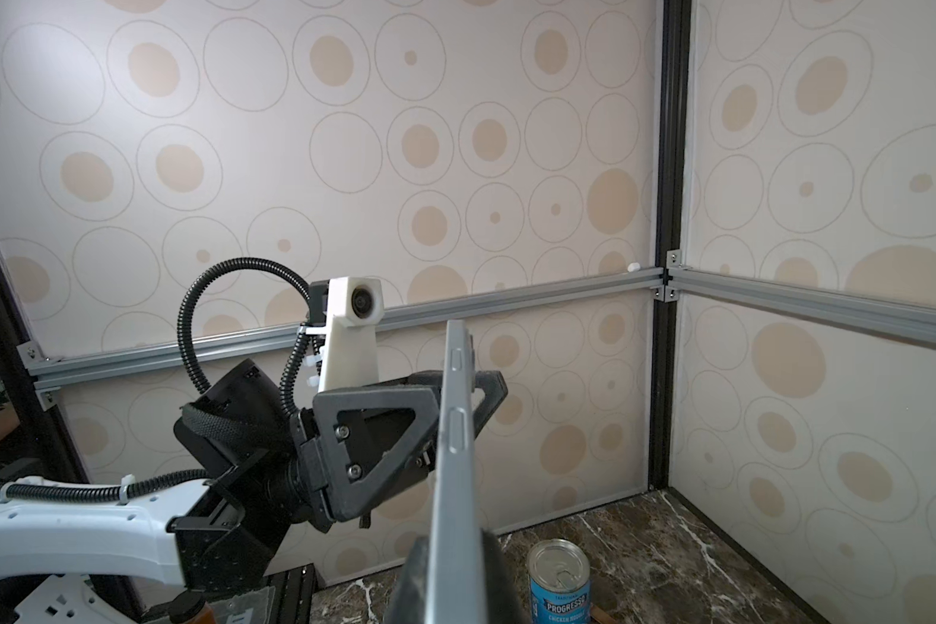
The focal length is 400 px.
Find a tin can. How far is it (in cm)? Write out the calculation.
Location: (557, 563)
Edges: (530, 598), (590, 595)
Span in the image = √((590 - 530)² + (598 - 595)²) = 60 px
True span ≈ 7.7 cm
Distance = focal length × true span / span in the image = 400 × 7.7 / 60 = 51.3 cm
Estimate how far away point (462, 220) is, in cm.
65.7
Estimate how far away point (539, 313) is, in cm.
73.2
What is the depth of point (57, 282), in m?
0.545
